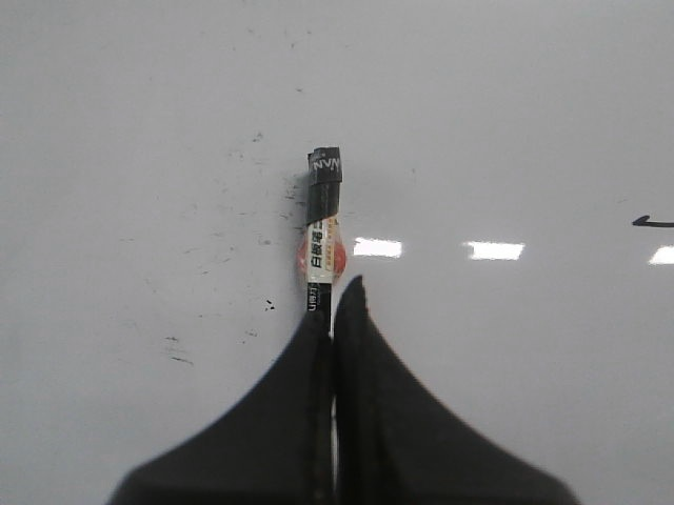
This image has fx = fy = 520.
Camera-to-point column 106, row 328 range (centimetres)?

32.0

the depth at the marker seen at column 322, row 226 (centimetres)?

29.8

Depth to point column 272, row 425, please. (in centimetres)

7.4

